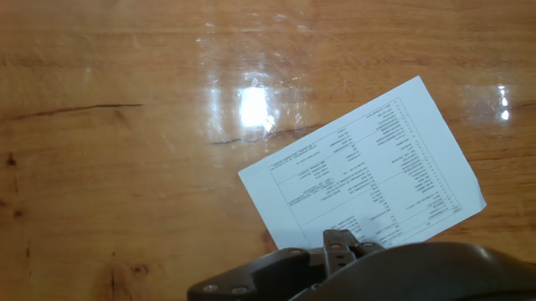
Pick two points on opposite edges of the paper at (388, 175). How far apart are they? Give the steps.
Actual size ≈ 29.7 cm
Edge pixels: (273, 237), (455, 140)
Size in the image = √((455 - 273)² + (237 - 140)²) = 206 px
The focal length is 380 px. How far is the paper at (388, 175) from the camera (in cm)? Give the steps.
Depth = focal length × actual size / size in the image = 380 × 29.7 / 206 = 54.8 cm
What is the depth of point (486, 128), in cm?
55.1
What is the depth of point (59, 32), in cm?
53.6
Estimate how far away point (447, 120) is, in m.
0.550
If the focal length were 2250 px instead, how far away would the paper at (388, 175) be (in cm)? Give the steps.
Depth = focal length × actual size / size in the image = 2250 × 29.7 / 206 = 324.4 cm
